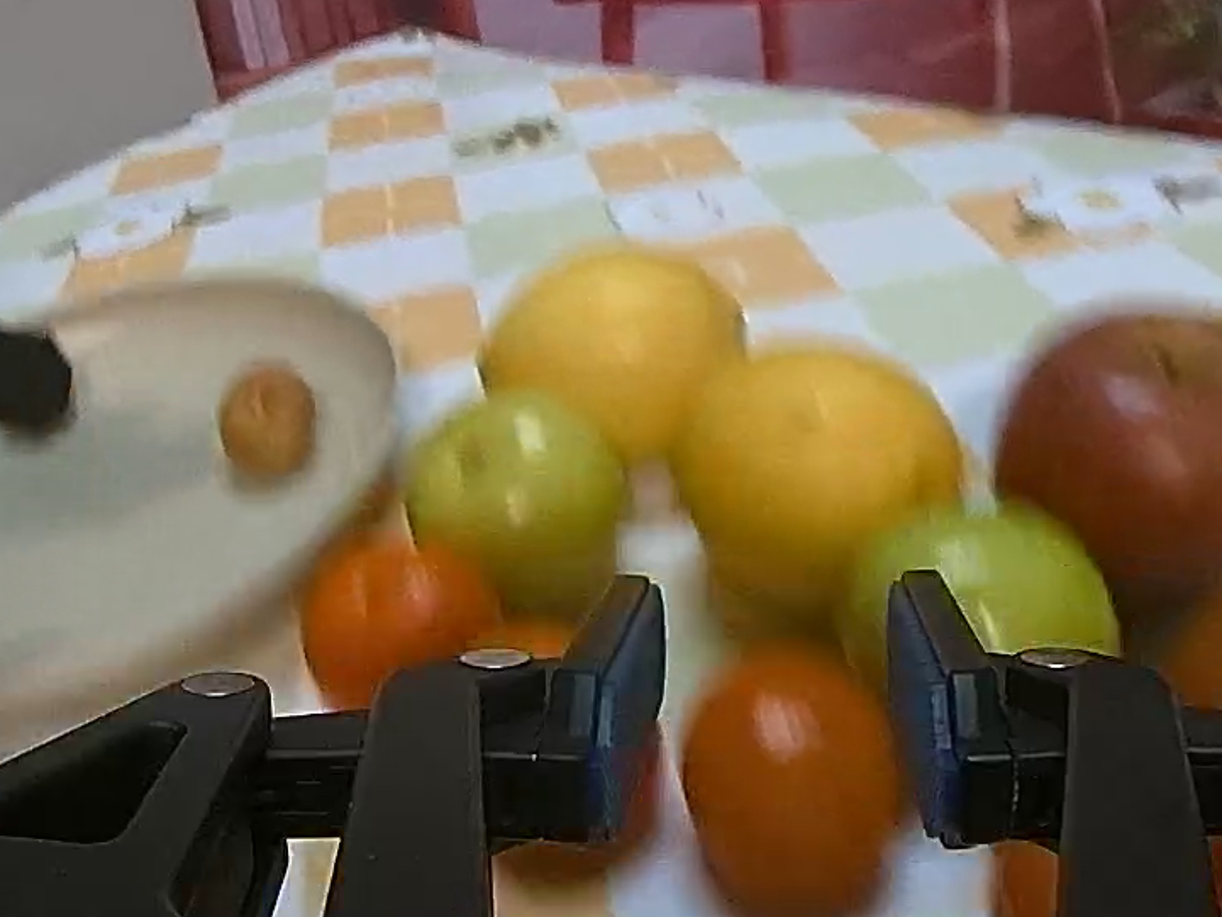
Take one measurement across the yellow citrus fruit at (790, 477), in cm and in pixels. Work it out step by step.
True span ≈ 5.5 cm
Edges: (707, 558), (904, 369)
Apparent span = √((904 - 707)² + (558 - 369)²) = 273 px
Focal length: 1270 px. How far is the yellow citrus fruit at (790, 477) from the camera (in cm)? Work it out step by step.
Depth = focal length · true span / apparent span = 1270 · 5.5 / 273 = 25.6 cm
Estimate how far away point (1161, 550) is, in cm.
22.3
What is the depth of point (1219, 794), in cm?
8.7
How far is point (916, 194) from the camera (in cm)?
45.5
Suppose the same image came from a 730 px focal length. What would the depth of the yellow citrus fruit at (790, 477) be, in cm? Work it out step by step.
Depth = focal length · true span / apparent span = 730 · 5.5 / 273 = 14.7 cm
